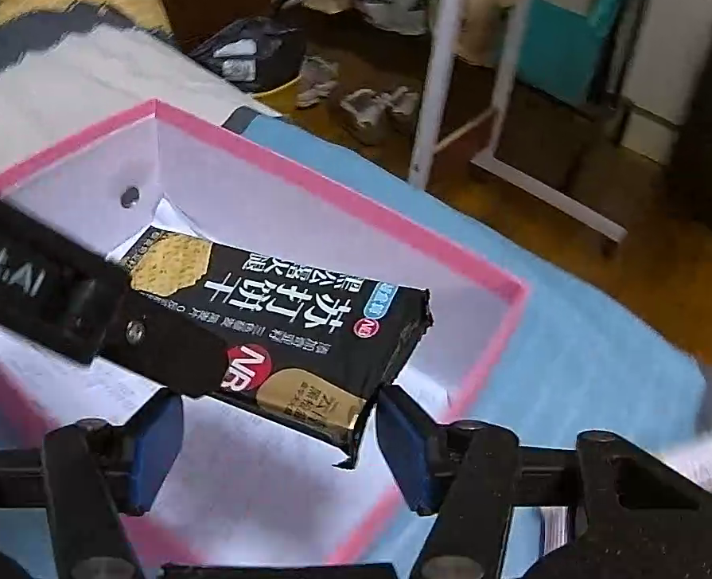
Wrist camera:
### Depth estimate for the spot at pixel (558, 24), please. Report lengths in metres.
1.207 m.

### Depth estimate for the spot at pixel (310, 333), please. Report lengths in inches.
6.3 in.

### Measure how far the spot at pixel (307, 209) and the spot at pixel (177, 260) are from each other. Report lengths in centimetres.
16.9 cm.

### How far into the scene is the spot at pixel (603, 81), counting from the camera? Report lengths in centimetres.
143.4 cm.

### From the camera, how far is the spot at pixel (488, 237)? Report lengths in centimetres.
49.5 cm.

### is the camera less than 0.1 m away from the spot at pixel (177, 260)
No.

